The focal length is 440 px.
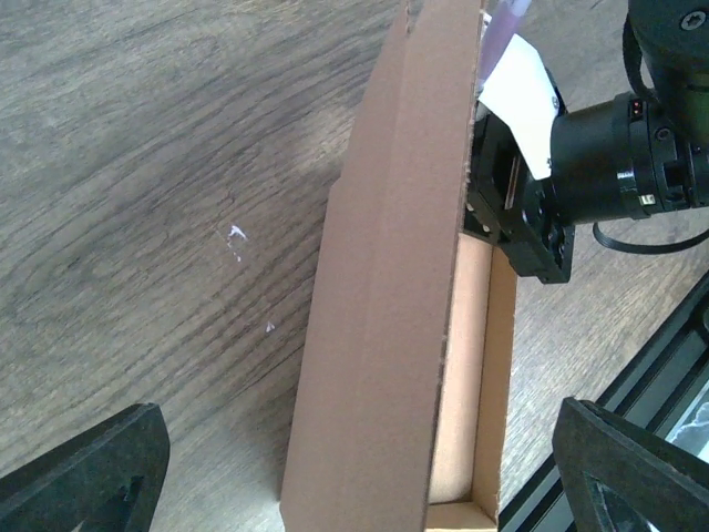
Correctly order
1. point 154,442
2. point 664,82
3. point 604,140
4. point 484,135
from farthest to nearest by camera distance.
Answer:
point 484,135, point 604,140, point 664,82, point 154,442

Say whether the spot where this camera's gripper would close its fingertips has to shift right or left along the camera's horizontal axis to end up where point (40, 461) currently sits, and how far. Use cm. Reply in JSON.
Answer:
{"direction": "left", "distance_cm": 5.0}

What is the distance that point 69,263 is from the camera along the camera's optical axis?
9.75 inches

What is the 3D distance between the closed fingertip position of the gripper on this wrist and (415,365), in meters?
0.02

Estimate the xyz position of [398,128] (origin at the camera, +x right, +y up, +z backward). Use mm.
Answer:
(11, 41, -126)

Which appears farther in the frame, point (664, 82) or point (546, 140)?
point (546, 140)

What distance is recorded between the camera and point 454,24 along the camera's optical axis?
4.45 inches

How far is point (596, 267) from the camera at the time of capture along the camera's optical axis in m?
0.35

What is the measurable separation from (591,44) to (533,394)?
308 millimetres

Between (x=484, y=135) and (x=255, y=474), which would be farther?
(x=255, y=474)

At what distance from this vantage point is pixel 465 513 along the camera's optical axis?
0.28m

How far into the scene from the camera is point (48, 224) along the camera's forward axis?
0.811 feet

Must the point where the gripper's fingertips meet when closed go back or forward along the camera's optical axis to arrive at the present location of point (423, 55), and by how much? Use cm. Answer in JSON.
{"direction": "forward", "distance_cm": 2.7}

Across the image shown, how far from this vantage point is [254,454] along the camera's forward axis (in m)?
0.26

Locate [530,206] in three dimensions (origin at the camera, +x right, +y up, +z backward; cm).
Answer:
(7.9, 2.9, -20.0)

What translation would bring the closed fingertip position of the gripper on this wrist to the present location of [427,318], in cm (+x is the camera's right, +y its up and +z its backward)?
(1.5, 2.4, -0.4)

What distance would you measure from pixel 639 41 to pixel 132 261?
10.26 inches

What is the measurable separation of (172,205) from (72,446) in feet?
0.71

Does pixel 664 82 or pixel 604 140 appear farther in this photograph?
pixel 604 140

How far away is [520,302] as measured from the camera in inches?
12.86

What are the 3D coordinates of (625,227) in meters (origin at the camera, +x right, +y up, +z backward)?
(0.226, 0.036, -0.365)

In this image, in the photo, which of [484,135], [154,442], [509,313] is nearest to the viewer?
[154,442]

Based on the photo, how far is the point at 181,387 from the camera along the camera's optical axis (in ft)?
0.84

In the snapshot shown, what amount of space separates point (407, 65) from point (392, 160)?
0.097ft

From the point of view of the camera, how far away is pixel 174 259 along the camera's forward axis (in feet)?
0.86

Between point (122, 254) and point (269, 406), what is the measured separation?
12.7cm

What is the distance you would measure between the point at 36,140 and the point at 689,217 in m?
0.51
